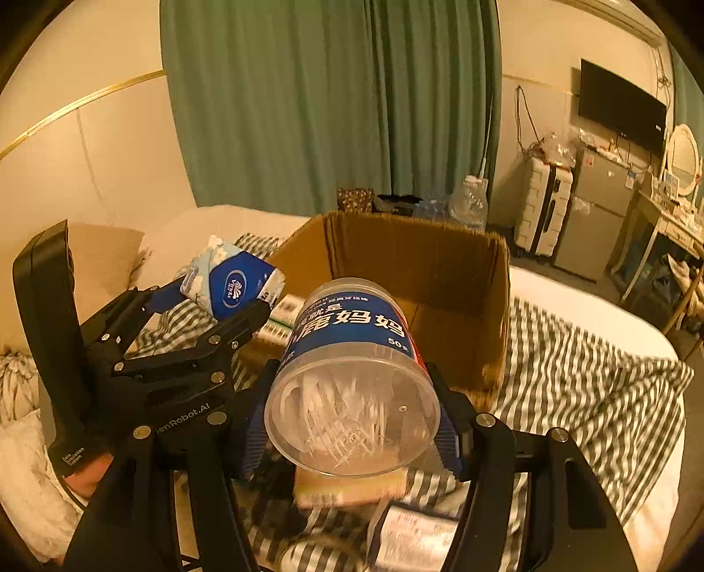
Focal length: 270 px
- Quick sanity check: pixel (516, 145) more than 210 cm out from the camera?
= No.
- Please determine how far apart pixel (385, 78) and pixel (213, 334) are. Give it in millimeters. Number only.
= 2190
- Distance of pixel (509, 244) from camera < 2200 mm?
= Yes.
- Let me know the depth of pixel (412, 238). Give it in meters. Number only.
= 0.361
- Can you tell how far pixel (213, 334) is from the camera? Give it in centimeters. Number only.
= 13.3
